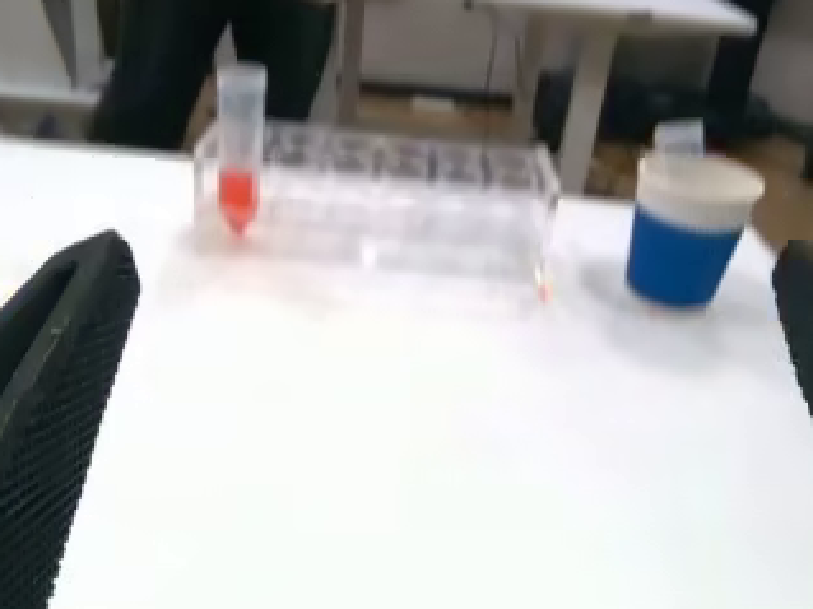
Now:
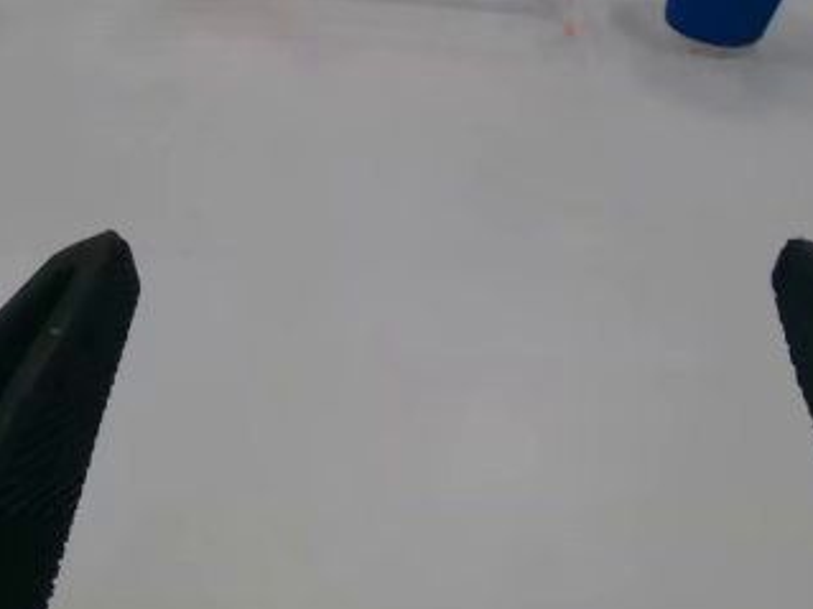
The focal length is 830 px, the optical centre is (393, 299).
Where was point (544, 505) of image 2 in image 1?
out of view
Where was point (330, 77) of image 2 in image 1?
[331, 334]
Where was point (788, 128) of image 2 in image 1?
[738, 383]
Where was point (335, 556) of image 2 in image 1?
out of view
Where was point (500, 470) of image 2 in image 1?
out of view
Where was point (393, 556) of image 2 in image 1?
out of view
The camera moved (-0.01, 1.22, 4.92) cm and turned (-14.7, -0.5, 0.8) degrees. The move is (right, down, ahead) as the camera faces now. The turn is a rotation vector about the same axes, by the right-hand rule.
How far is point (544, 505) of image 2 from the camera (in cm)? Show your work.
Match in image 1: out of view, so can't triangulate
Estimated depth ≈ 25.8 cm
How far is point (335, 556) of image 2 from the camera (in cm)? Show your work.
Match in image 1: out of view, so can't triangulate
Estimated depth ≈ 24.0 cm
